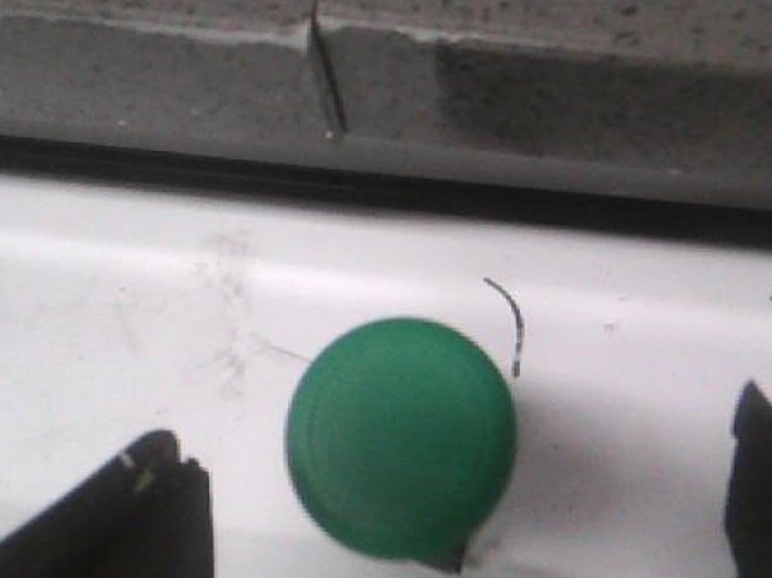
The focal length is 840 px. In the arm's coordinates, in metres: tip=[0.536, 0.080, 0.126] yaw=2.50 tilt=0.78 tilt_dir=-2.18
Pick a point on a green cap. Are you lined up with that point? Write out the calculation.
Green cap: pixel (400, 439)
Spot straight below the gripper: (471, 503)
Error right in the image: about -0.011 m
Error up in the image: about 0.010 m
Image right, in the arm's axes = (cos(yaw), sin(yaw)) = (cos(2.50), sin(2.50)) = (-0.801, 0.598)
Image up, in the arm's axes = (-sin(yaw), cos(yaw)) = (-0.598, -0.801)
Move = error right * image right + error up * image up = -0.011 * (-0.801, 0.598) + 0.010 * (-0.598, -0.801) = (0.003, -0.015) m
Target = tip + move = (0.536, 0.080) + (0.003, -0.015) = (0.539, 0.065) m
Distance to move = sqrt(0.003^2 + (-0.015)^2) = 0.015 m
Lined up (within 0.02 m)? 0.015 < 0.02, so yes
